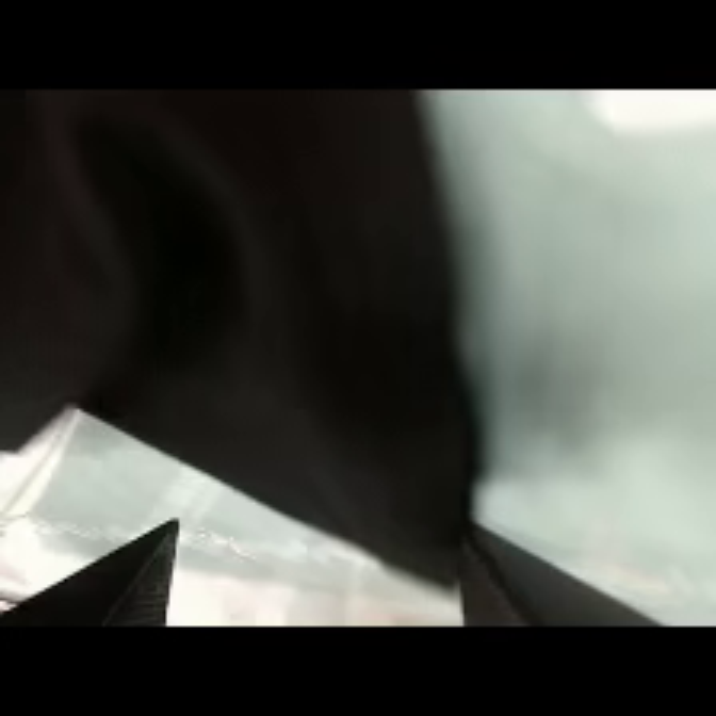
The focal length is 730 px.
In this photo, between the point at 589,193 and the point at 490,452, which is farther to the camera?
the point at 490,452

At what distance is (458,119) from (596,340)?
4.9 cm

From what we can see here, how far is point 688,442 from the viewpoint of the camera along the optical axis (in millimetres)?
146

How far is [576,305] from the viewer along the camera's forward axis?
5.32 inches

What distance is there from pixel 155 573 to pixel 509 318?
99 millimetres

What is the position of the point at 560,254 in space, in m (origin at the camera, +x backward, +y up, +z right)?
(-0.129, 0.025, 0.044)

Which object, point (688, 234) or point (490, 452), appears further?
point (490, 452)

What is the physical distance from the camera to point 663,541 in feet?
0.557

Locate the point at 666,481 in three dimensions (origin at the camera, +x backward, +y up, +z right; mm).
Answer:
(-156, -18, 75)

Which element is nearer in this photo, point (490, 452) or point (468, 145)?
point (468, 145)

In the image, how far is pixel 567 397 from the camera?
15.2cm

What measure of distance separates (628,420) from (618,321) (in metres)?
0.025

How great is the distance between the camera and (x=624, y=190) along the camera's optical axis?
0.380 ft

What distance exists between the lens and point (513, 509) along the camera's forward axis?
0.608ft

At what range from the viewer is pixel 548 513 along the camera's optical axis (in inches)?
7.09

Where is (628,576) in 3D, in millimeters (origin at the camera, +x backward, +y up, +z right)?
(-185, -45, 80)

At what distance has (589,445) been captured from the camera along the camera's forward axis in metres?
0.158

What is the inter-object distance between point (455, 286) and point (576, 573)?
0.094 m

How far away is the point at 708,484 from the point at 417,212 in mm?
83

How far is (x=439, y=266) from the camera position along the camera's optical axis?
0.467ft
